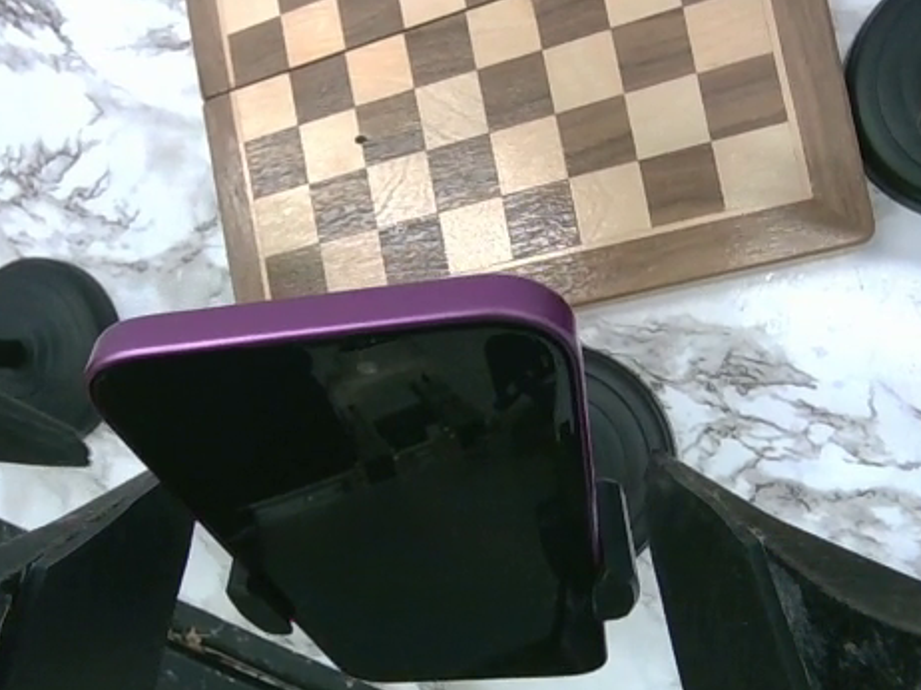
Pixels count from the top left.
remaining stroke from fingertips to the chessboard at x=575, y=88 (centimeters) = 24
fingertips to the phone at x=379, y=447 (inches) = 1
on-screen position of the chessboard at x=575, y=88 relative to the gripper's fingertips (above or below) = above
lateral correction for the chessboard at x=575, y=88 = right
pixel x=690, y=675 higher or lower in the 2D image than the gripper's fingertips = lower
